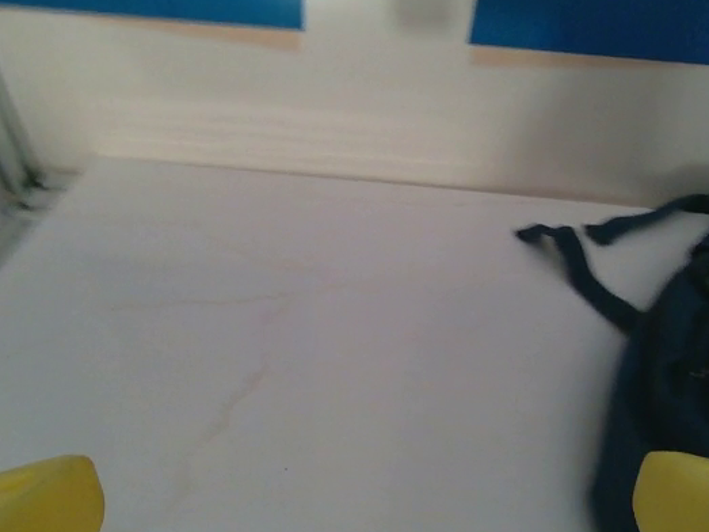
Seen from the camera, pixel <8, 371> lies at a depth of thirty-two centimetres.
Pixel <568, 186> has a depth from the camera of forty-eight centimetres.
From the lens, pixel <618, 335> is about thirty-six centimetres away.
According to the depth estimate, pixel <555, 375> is thirty-four centimetres from the camera.
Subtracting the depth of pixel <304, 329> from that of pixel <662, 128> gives nine centimetres.
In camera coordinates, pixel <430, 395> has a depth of thirty-two centimetres.
